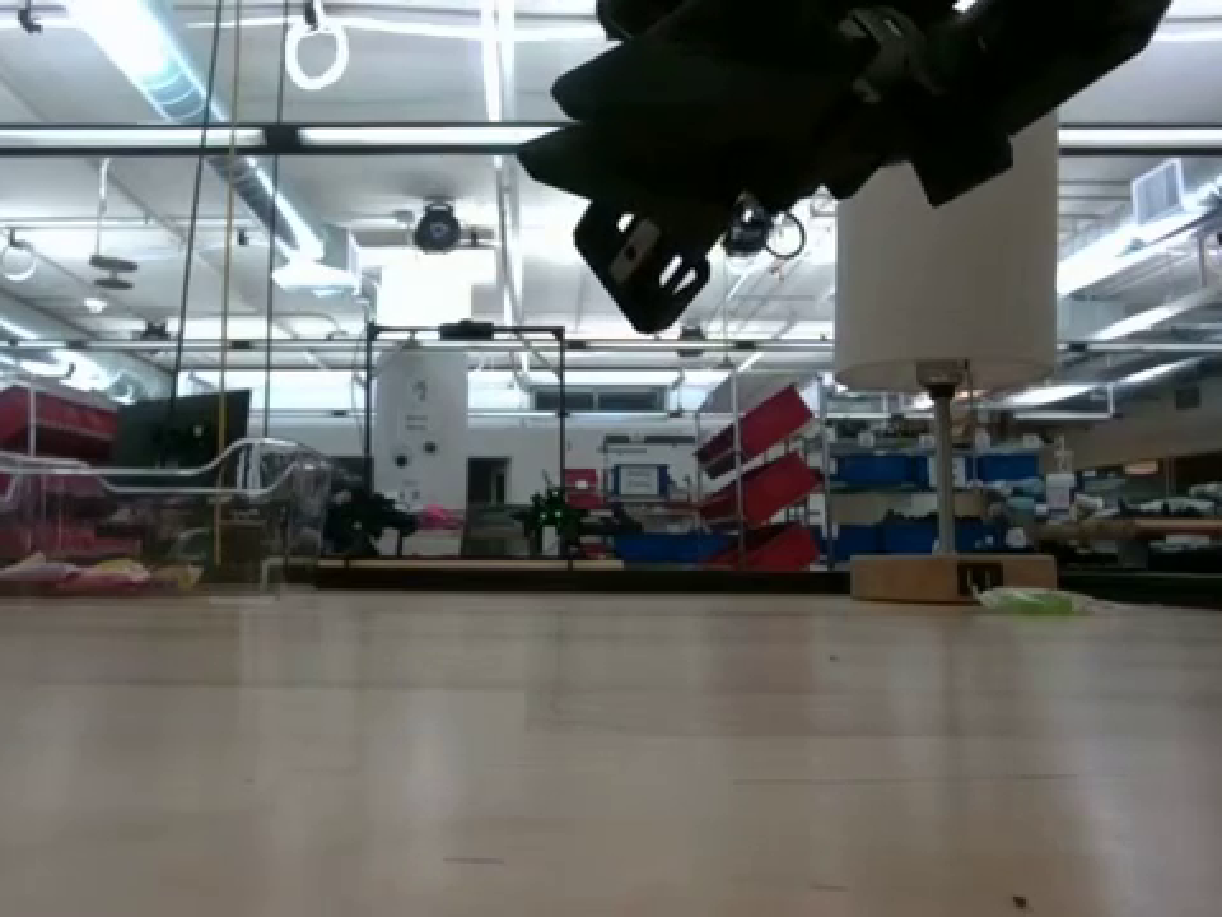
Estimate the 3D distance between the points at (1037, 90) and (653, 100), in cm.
20.9
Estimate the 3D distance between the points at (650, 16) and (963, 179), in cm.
14.5
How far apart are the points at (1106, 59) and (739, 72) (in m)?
0.18
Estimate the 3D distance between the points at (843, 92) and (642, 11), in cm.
8.7
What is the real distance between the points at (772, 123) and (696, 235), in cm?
4.6
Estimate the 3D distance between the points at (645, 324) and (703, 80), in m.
0.11
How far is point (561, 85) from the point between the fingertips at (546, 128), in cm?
1.3
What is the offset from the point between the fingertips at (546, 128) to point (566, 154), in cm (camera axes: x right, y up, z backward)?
0.6, -0.3, -1.2
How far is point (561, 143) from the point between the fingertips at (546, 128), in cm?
1.4
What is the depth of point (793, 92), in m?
0.23
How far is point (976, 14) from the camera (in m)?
0.34
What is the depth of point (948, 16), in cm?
30.6
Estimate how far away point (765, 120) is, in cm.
23.6
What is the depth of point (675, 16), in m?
0.23
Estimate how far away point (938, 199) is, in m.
0.35
